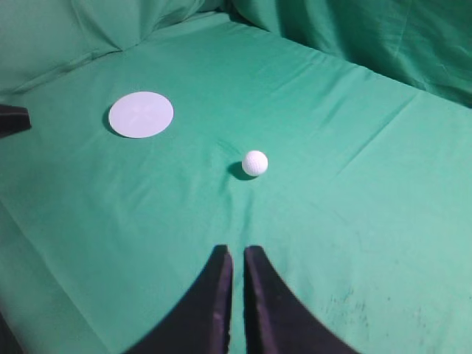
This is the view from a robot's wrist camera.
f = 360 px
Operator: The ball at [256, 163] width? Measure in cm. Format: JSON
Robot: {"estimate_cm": 4.1}
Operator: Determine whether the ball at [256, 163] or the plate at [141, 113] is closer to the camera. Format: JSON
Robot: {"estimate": "ball"}
